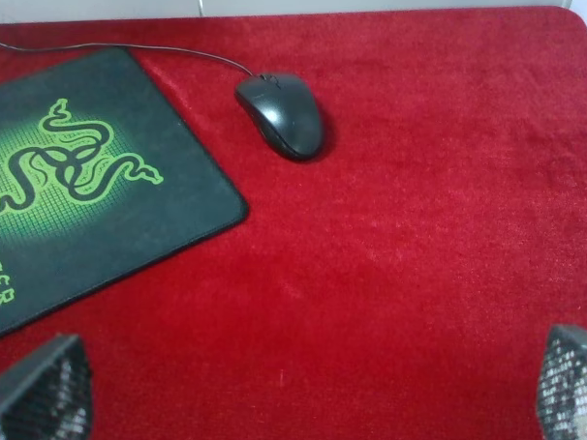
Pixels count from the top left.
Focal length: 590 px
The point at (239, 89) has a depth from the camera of fifty-four centimetres.
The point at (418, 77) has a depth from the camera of fifty-eight centimetres.
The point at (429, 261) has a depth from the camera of forty-four centimetres.
